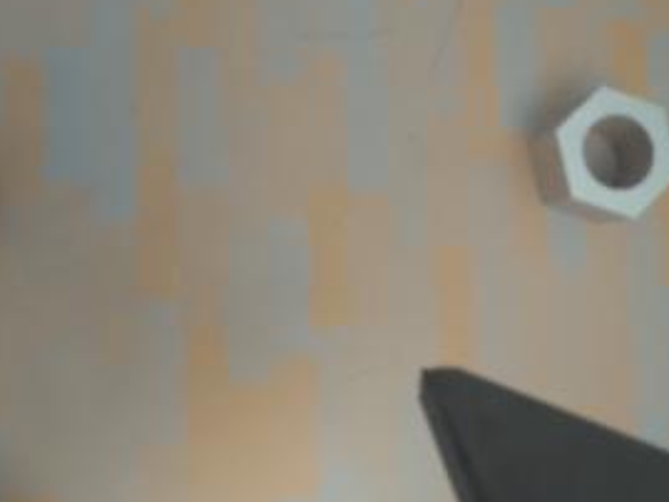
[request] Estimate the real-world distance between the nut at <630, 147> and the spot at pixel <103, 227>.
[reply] 120 mm
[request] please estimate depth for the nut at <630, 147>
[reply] 166 mm
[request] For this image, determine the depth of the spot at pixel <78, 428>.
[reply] 142 mm
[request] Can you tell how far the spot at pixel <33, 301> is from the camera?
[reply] 142 mm
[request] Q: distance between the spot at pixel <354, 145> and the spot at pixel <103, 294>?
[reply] 65 mm
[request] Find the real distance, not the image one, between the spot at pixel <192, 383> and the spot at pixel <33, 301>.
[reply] 38 mm
